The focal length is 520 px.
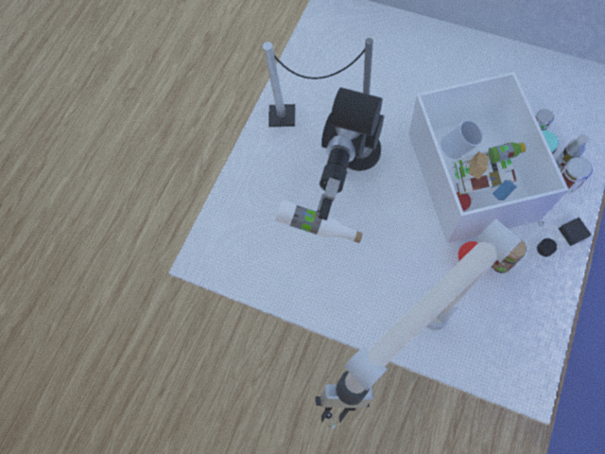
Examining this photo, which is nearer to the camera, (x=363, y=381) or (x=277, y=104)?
(x=363, y=381)

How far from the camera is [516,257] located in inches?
54.99

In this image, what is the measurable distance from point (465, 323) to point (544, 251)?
32.2cm

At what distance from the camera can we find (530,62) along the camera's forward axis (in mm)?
1792

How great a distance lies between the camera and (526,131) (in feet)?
5.002

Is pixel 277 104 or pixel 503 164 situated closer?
pixel 503 164

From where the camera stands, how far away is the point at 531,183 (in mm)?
1566

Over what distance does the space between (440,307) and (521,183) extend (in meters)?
0.824

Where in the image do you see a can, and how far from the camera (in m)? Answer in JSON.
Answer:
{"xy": [576, 173], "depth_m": 1.511}

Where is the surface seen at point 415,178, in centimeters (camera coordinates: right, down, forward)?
(36.4, -15.6, 166.8)

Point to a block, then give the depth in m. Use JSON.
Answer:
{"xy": [504, 190], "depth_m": 1.485}

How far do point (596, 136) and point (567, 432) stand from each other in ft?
3.376

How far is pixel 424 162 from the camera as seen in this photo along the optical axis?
63.46 inches

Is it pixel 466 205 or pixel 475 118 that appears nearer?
pixel 466 205

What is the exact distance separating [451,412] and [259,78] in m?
1.788

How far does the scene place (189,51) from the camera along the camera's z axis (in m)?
2.746

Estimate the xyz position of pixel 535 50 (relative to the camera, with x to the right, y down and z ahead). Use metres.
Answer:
(0.820, -0.620, 1.809)

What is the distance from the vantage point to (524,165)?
158.9 centimetres

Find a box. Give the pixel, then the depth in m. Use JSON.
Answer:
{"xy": [478, 165], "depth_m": 1.439}

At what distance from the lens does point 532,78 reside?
5.805 feet
